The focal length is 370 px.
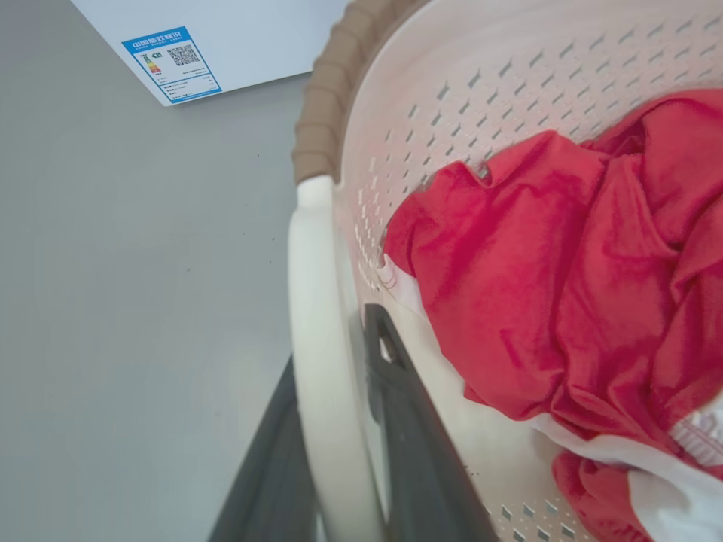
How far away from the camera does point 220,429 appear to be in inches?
18.12

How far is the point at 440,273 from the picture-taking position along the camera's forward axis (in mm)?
195

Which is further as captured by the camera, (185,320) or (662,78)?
(185,320)

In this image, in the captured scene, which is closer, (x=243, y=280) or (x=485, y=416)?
(x=485, y=416)

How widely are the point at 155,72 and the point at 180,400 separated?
41.3 cm

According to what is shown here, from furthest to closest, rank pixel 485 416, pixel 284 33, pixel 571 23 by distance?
pixel 284 33, pixel 485 416, pixel 571 23

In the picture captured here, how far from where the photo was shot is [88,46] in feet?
1.756

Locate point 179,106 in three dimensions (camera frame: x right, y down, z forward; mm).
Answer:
(-268, -243, 522)

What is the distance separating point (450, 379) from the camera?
0.199 metres

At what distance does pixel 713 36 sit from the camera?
0.506 ft

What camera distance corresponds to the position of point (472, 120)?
0.569ft

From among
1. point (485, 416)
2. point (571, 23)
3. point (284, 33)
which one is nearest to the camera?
point (571, 23)

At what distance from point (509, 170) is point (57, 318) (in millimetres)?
587

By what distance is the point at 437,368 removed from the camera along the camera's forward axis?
200 millimetres

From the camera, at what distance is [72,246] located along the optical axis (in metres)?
0.501

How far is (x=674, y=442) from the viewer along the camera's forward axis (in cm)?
15.9

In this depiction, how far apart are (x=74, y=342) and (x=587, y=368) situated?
0.583 metres

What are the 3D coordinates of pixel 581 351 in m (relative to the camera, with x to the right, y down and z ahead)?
(0.107, 0.040, 0.180)

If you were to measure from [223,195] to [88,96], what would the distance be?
0.271 m

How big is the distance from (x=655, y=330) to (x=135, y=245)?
562 millimetres

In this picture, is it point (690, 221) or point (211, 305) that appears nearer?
point (690, 221)

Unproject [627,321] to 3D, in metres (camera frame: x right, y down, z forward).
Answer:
(0.129, 0.024, 0.177)

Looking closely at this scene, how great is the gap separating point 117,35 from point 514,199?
0.438m
